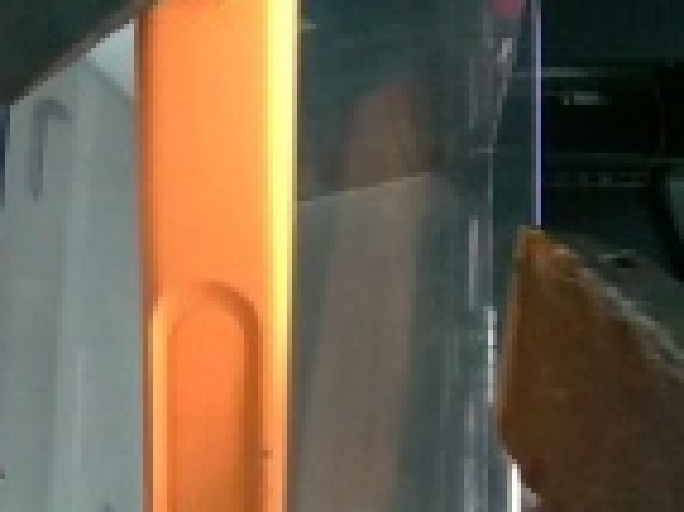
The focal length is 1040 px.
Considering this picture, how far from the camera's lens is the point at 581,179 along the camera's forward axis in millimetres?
1645

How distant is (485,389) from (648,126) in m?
1.494

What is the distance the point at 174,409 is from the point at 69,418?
162 millimetres

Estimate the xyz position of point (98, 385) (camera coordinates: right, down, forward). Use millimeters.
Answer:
(-61, 32, 253)

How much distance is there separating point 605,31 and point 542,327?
4.117 feet

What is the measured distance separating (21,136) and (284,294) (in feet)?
0.453

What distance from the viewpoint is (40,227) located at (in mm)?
216

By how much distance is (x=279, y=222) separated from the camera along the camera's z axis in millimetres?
79

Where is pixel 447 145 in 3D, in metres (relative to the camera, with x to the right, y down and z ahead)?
(0.017, -0.019, 0.184)

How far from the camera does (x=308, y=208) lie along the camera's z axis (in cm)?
18.1

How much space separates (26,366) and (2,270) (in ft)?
0.083

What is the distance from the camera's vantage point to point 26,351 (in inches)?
8.22

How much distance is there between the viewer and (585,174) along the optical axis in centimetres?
163.9

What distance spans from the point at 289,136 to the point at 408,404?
0.343 ft

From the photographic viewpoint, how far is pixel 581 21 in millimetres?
1289

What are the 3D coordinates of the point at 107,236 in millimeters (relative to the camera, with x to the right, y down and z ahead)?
(-60, -5, 261)

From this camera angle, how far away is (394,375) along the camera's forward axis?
177 mm

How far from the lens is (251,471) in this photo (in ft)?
0.274
